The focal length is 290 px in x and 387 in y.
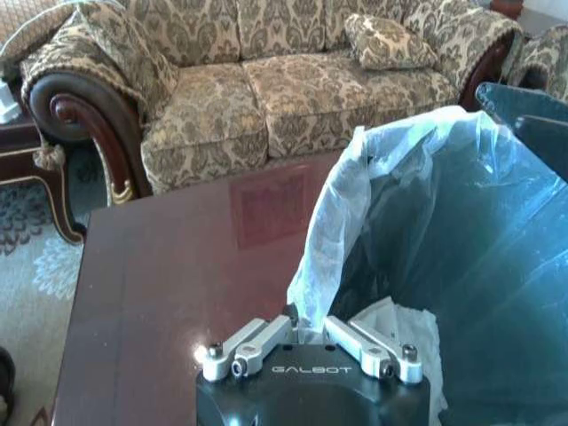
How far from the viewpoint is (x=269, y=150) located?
1.326 meters

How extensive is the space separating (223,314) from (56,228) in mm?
1159

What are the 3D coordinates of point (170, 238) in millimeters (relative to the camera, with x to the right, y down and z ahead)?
(-308, 44, 755)

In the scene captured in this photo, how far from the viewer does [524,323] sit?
26.8 centimetres

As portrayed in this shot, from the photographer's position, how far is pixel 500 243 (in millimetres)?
274

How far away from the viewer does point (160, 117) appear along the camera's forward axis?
1222mm

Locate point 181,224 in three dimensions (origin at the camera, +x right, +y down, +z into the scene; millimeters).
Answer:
(-292, 17, 786)

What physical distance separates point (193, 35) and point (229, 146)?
2.064 feet

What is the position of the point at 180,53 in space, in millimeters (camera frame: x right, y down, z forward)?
(-576, -649, 1535)

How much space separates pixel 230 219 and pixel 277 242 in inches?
5.90

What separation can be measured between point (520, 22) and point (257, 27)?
2050mm

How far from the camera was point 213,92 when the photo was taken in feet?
4.452

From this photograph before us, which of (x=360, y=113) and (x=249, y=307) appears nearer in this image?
(x=249, y=307)

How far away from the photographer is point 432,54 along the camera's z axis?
1.569 meters

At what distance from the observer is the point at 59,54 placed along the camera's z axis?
102.9cm

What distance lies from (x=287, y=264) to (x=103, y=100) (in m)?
0.873

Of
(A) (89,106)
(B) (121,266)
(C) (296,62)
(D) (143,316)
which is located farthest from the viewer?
(C) (296,62)

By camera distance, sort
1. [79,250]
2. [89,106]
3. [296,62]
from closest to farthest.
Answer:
1. [89,106]
2. [79,250]
3. [296,62]

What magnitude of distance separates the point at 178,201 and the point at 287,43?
3.815 ft

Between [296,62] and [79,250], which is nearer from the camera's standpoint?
[79,250]

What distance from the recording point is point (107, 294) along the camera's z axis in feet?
2.120

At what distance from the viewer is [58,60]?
1004 millimetres

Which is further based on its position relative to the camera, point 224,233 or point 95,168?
point 95,168
